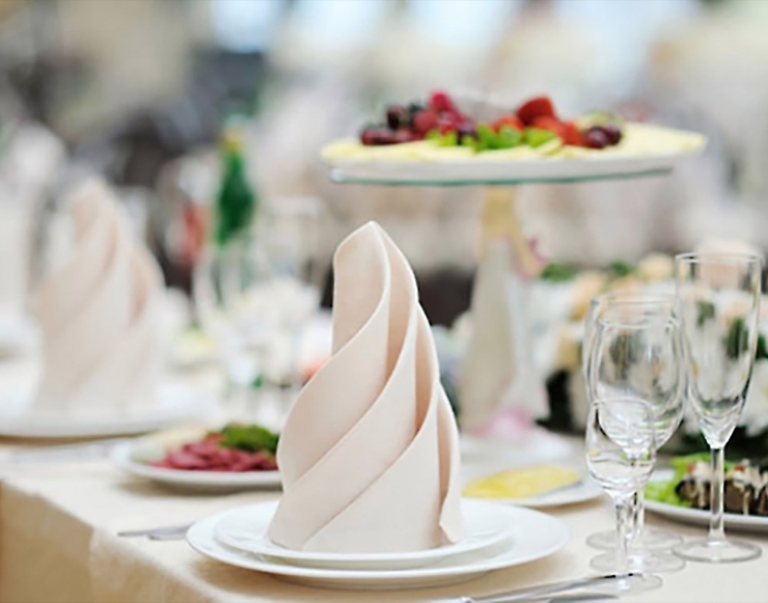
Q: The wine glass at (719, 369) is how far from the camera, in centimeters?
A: 168.0cm
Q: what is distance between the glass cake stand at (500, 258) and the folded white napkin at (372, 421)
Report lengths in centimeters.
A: 53.8cm
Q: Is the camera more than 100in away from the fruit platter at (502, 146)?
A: No
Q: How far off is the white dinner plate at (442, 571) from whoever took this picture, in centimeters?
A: 156.3cm
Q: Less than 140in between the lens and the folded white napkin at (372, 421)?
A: Yes
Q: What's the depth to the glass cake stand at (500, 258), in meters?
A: 2.140m
